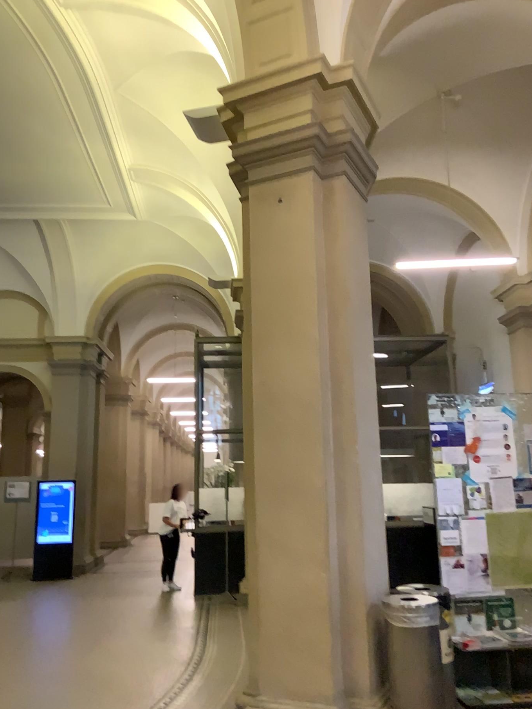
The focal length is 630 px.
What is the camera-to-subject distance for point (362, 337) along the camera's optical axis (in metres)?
4.80

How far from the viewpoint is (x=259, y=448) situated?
4515 millimetres

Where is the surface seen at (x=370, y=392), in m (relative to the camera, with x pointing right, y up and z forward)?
(0.80, -0.29, 4.74)

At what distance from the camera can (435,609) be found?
4039 mm

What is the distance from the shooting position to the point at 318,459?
4.26 m

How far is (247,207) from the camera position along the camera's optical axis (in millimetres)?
4865

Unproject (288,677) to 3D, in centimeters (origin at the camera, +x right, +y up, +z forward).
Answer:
(15, -211, 409)

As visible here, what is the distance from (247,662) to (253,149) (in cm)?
377

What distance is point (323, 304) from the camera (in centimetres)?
456

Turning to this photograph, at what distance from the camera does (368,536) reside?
14.6 feet

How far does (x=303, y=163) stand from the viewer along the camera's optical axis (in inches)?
187

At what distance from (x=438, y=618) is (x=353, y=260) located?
8.72 feet

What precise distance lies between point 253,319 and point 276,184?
3.42ft

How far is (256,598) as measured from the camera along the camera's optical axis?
434cm

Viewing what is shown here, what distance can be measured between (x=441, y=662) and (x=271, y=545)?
1.30 m

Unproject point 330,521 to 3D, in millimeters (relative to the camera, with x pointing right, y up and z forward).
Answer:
(427, -1118, 4172)

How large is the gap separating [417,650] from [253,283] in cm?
274

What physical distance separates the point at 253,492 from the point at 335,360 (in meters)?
1.13
